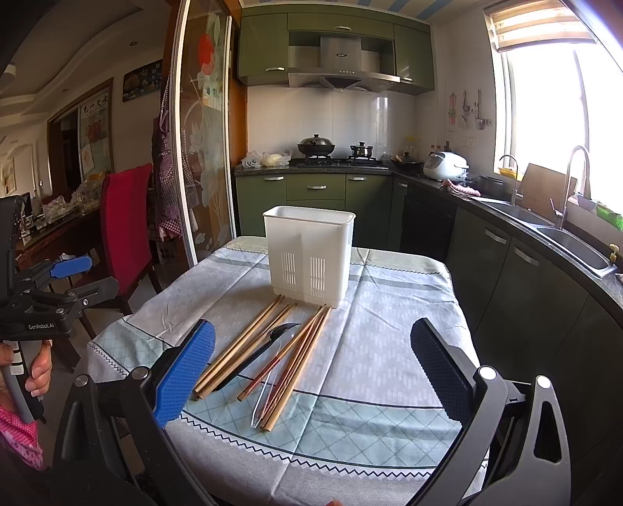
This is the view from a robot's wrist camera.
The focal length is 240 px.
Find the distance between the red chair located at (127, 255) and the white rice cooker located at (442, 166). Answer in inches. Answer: 75.8 inches
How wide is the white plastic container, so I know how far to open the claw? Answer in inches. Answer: 5.4 inches
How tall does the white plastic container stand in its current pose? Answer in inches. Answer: 6.1 inches
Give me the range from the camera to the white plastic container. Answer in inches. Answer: 14.7 inches
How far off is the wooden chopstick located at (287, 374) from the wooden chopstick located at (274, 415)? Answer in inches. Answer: 2.5 inches
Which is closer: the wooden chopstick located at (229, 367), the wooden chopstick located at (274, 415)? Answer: the wooden chopstick located at (274, 415)
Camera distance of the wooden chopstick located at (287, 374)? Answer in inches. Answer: 11.2 inches
